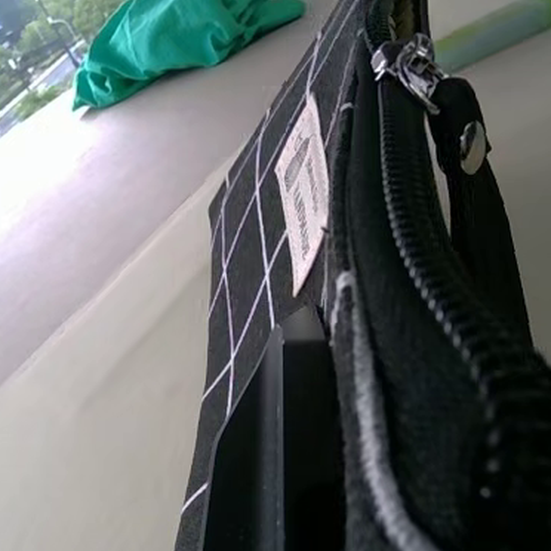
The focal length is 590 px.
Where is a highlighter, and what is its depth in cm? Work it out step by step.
Position in the image: (525, 19)
Edge pixels: (514, 3), (531, 38)
Size in pixels = sqrt((531 - 514)^2 + (38 - 3)^2) = 39 px
Actual size: about 1.9 cm
Depth = focal length * actual size / size in pixels = 590 * 1.9 / 39 = 28.7 cm
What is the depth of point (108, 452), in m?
0.173
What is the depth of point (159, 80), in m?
0.518
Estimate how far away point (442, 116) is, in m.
0.101
